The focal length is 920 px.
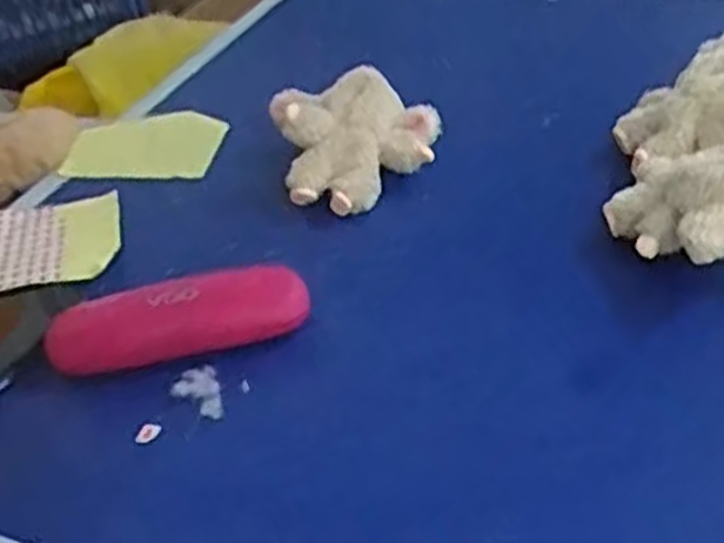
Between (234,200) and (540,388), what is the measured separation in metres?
0.29

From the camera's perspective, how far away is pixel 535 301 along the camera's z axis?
56.1 cm

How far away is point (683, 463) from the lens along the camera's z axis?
449 mm

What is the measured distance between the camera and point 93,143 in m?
0.76

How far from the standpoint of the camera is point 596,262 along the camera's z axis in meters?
0.57

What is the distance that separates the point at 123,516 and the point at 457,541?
16.6cm

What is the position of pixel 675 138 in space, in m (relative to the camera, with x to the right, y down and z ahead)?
(0.216, -0.092, 0.630)

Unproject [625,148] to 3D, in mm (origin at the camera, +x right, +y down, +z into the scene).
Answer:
(190, -89, 660)

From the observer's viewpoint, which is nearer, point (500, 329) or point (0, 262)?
point (500, 329)

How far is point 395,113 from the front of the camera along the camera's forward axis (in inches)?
26.71

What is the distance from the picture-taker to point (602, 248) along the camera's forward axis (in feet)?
1.92

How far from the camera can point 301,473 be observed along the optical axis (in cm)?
47.5

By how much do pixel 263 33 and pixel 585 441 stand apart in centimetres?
57.7

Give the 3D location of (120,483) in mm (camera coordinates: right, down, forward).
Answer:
(-124, 109, 480)

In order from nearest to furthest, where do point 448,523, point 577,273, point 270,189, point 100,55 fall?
point 448,523
point 577,273
point 270,189
point 100,55

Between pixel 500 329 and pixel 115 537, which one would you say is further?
pixel 500 329

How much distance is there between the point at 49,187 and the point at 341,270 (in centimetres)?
26.7

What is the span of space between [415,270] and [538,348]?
10.5cm

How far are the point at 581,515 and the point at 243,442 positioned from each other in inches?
7.06

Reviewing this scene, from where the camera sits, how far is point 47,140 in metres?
0.74

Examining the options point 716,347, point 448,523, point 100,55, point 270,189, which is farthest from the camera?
point 100,55

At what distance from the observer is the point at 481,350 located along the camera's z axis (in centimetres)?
52.9

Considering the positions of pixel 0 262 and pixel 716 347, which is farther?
pixel 0 262
